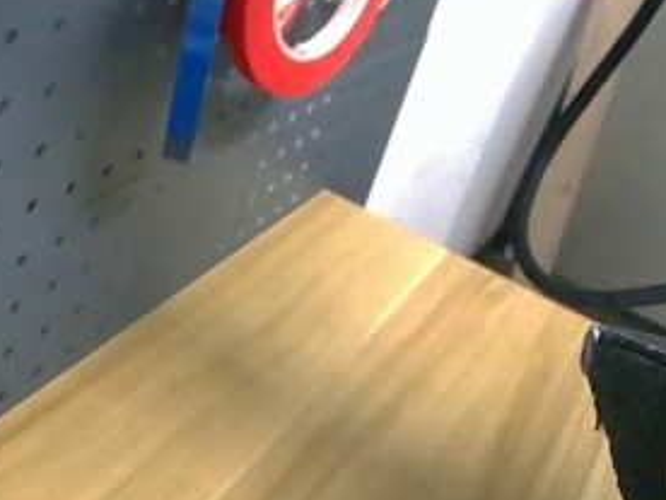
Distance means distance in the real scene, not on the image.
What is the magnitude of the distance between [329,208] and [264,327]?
0.154 metres

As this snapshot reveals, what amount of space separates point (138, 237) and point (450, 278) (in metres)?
0.237

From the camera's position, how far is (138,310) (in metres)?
0.478

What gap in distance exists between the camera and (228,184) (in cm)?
51.3

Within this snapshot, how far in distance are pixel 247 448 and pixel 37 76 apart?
7.75 inches

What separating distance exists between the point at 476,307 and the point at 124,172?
0.269m

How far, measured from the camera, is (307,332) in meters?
0.516

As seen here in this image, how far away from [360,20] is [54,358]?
0.216 metres

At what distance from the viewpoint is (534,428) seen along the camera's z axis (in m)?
0.511

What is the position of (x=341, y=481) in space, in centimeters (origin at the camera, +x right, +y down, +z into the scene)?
(0.3, 10.4, 43.1)

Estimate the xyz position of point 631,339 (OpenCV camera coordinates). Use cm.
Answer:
(3.0, 0.9, 10.4)

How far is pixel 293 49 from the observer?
429mm

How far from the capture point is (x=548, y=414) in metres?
0.525

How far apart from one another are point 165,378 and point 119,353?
0.026 meters

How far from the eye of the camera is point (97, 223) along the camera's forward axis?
15.87 inches

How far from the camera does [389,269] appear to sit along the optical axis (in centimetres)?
59.9

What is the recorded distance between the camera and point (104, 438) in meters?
0.405

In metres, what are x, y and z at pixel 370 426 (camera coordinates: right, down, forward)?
(0.017, 0.086, 0.468)
